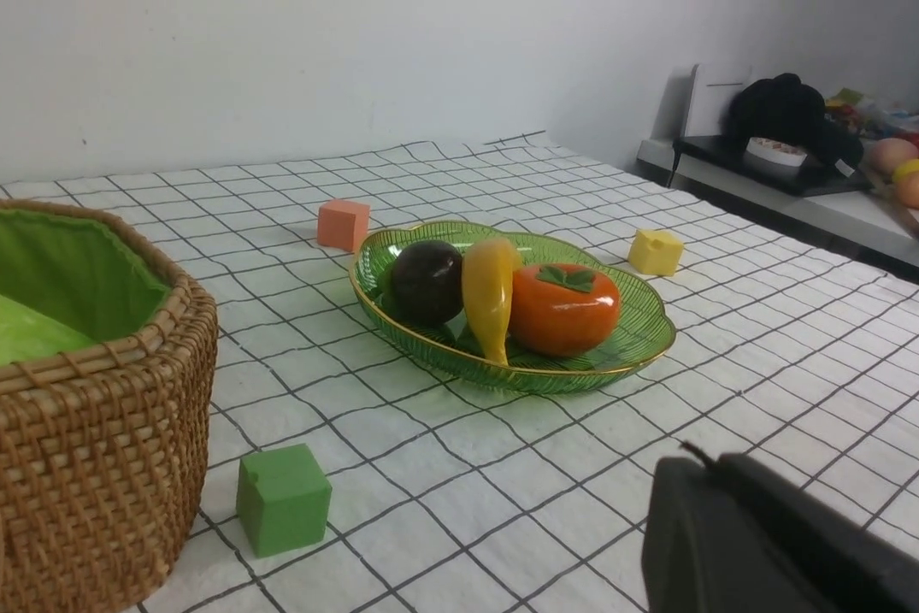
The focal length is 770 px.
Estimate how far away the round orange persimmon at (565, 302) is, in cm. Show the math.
Actual size: about 6.8 cm
Edge pixels: (561, 356), (569, 263)
Size in the image = sqrt((569 - 561)^2 + (356 - 263)^2) = 93 px
Depth = focal length * actual size / size in the image = 770 * 6.8 / 93 = 56.3 cm
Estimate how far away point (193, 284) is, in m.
0.34
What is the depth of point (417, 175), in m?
0.98
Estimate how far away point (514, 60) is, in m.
1.14
